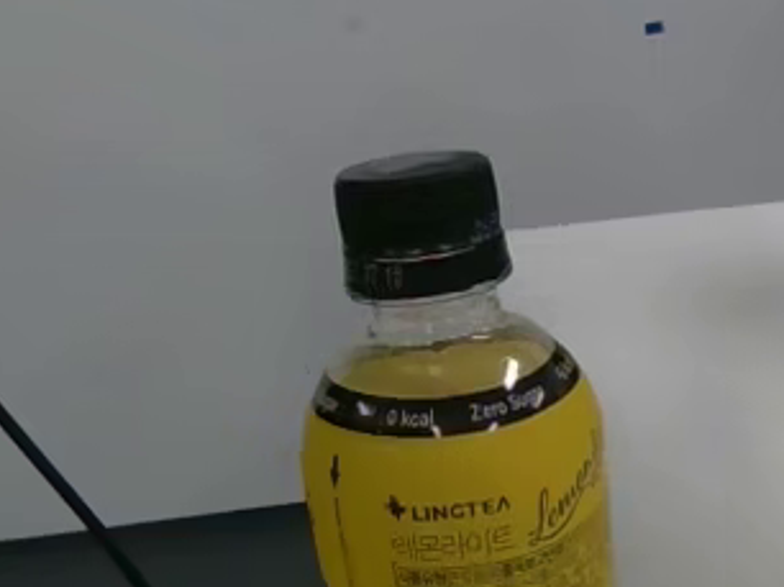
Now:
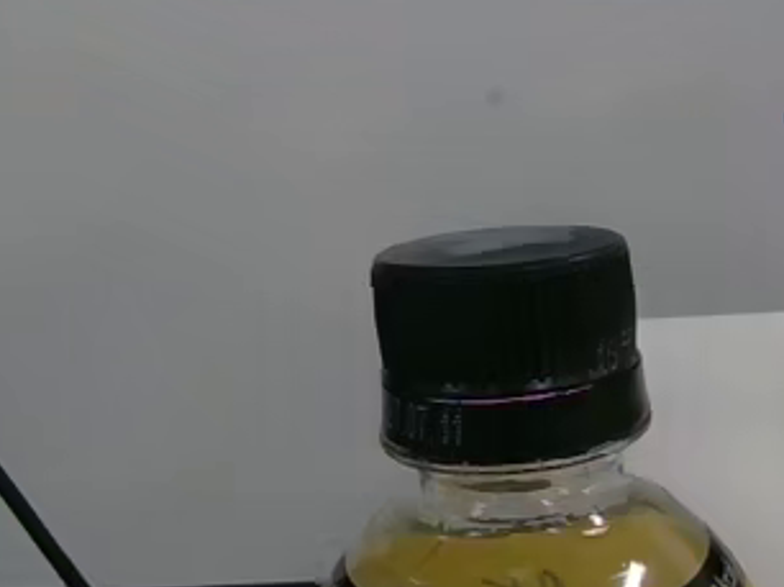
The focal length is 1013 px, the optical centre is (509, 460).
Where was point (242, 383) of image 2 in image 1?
[130, 319]
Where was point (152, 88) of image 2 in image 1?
[6, 22]
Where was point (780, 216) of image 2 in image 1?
[644, 122]
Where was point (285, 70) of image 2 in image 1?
out of view
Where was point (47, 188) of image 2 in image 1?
out of view
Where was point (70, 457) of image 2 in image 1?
out of view
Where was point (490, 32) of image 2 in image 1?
out of view
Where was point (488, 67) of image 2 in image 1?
out of view
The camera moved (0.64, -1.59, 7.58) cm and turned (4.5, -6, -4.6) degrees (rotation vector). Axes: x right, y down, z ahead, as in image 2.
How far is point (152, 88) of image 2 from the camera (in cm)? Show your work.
In image 1: (6, 22)
Lens distortion: too large to triangulate
Depth: about 162.1 cm
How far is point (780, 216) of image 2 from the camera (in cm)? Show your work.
In image 1: (644, 122)
Lens distortion: small
Corrected for the turn = (644, 122) rotated by (-4.5, 6, 4.6) degrees = (773, 218)
Parallax in x = 773 - 780 = -7 px, too small to triangulate
Depth: about 166.5 cm
